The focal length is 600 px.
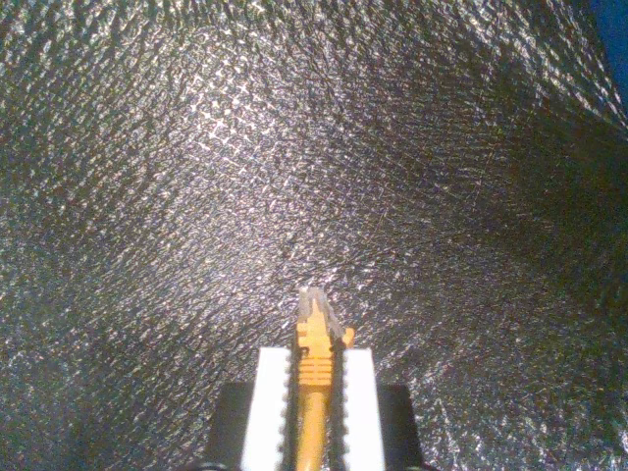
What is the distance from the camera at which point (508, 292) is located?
14.42 inches

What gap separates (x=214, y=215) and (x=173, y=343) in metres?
0.08

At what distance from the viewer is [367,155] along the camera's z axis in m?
0.38

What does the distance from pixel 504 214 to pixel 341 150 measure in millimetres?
111

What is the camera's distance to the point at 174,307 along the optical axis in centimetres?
34.1

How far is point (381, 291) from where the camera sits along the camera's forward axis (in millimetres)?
357

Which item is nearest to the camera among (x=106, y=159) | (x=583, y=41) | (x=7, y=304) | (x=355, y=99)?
(x=7, y=304)

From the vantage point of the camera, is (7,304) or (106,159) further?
(106,159)

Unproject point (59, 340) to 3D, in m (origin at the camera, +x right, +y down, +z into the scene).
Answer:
(-0.143, 0.059, 0.329)

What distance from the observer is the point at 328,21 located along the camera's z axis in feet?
1.30

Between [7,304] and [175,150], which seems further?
[175,150]

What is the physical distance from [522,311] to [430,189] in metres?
0.09

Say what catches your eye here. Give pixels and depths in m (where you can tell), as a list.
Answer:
- yellow-orange cable (314, 377)
- black textured mat (295, 147): 0.374 m

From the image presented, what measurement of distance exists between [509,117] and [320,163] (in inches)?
5.22

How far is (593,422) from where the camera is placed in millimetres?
353

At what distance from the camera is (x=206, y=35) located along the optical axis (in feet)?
1.25

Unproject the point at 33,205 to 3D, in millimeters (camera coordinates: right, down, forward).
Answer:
(-165, -16, 346)

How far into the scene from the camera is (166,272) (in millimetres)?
345
